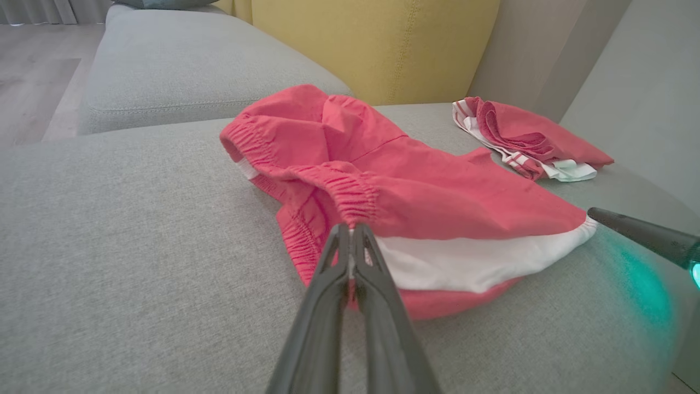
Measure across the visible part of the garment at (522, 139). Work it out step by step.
Physical size ≈ 21.2 cm
Edges: (457, 102), (589, 178)
Size in pixels = √((589 - 457)² + (178 - 102)²) = 152 px
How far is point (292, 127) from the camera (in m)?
0.184
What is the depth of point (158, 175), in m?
0.232
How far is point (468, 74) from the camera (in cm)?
71.7
